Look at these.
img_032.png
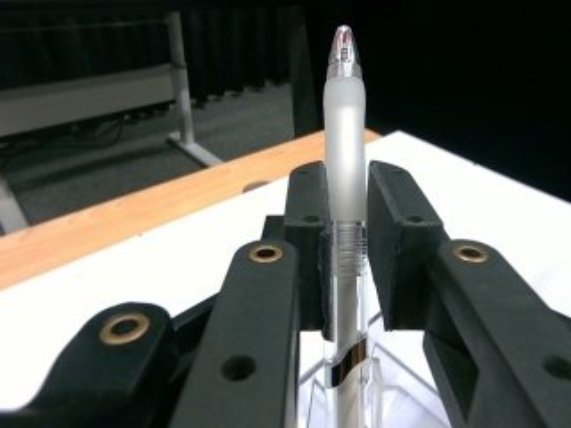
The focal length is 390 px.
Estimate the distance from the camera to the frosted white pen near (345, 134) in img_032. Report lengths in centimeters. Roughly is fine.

~9 cm

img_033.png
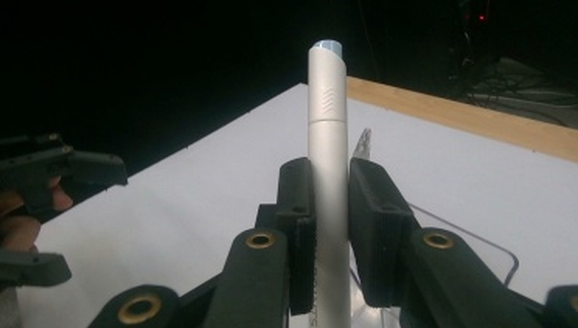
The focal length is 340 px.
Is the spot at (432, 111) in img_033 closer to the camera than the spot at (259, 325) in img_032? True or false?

False

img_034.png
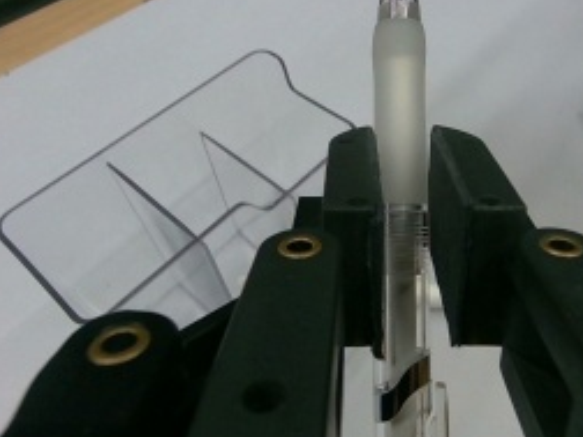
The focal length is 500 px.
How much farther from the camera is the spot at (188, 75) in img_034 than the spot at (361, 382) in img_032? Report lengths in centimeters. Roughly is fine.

30 cm

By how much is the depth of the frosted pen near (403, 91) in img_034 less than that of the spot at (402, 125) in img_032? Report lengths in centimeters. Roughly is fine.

97 cm

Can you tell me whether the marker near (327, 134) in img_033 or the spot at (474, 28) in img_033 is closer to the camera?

The marker near (327, 134) in img_033

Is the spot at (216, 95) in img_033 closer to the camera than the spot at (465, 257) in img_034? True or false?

False

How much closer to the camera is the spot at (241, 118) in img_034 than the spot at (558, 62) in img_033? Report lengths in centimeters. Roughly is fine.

130 cm

